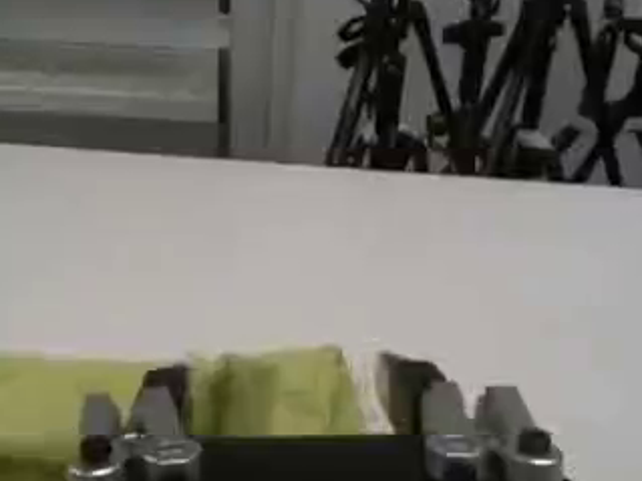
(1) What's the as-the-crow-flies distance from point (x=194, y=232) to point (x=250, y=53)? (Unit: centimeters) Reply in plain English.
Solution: As the crow flies, point (x=194, y=232) to point (x=250, y=53) is 95.5 cm.
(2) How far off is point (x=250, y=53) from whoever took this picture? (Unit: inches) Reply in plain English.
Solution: Point (x=250, y=53) appears at a camera distance of 53.7 in.
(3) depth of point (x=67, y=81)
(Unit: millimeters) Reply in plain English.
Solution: Relative to the camera, point (x=67, y=81) sits at a depth of 1132 mm.
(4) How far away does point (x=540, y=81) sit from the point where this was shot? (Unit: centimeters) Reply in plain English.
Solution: Point (x=540, y=81) appears at a camera distance of 119.7 cm.
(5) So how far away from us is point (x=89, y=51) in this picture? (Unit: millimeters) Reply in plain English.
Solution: Relative to the camera, point (x=89, y=51) sits at a depth of 1339 mm.
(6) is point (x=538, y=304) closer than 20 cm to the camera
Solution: no
